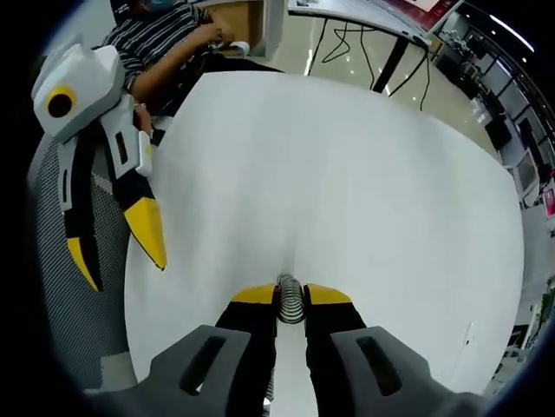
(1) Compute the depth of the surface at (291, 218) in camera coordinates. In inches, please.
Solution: 7.7
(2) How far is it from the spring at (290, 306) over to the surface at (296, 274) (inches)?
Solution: 3.5
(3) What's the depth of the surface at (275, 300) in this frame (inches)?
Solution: 3.6
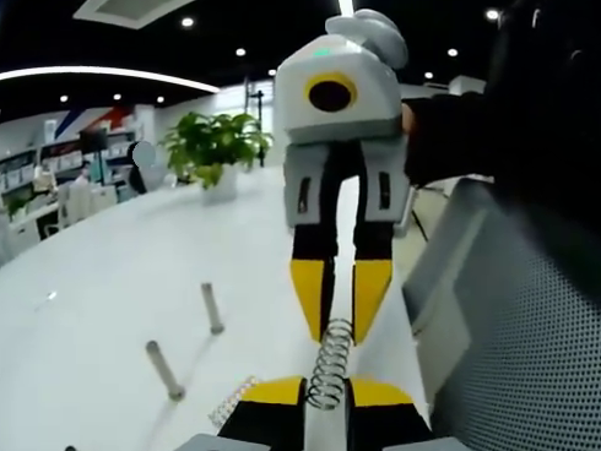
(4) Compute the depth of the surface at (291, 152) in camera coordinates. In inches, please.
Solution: 7.1
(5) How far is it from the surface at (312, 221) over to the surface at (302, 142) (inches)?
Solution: 2.4
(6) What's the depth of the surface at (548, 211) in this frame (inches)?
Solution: 5.4
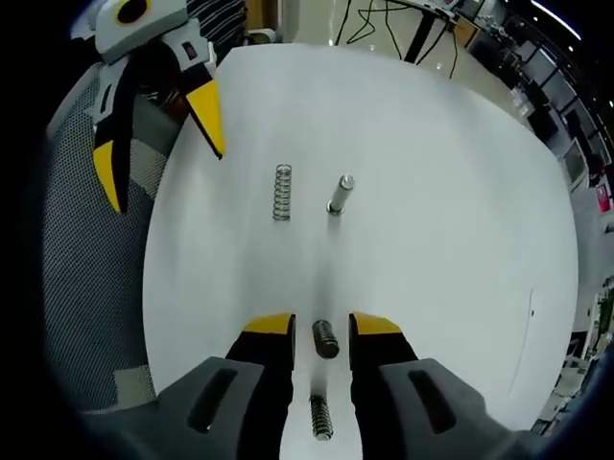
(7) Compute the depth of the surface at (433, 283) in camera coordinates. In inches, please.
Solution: 7.0
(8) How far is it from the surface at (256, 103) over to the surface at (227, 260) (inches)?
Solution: 7.8
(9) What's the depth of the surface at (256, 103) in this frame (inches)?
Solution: 8.7
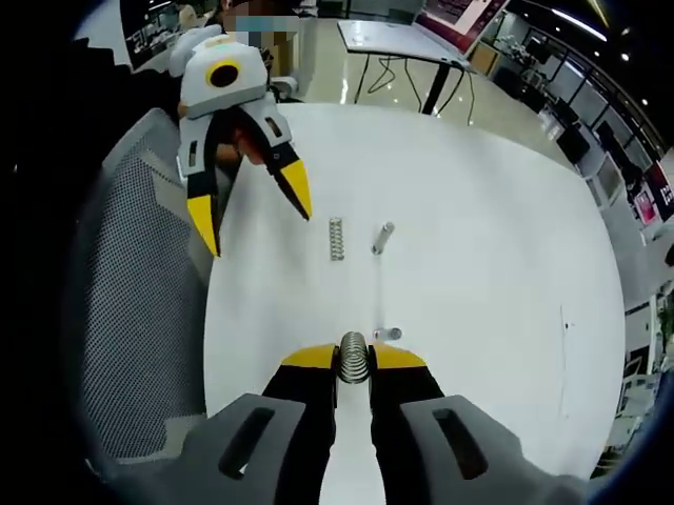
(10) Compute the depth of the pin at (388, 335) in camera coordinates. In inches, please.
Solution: 7.1
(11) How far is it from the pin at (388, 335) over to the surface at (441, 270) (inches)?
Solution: 5.2
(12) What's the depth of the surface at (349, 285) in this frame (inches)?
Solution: 9.9
